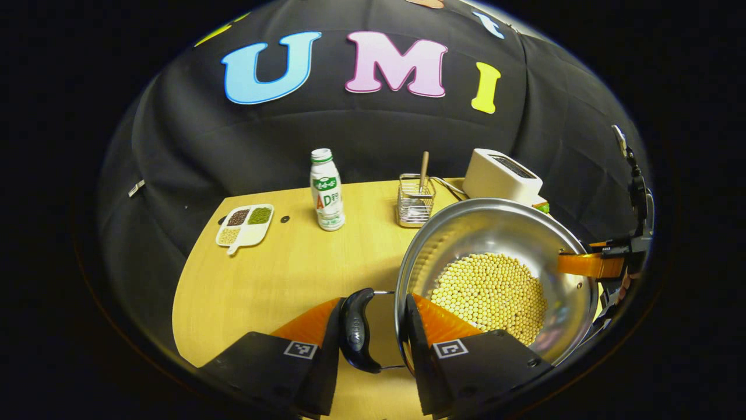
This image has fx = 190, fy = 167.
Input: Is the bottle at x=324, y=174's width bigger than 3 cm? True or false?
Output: True
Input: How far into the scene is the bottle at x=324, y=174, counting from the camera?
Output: 34.3 cm.
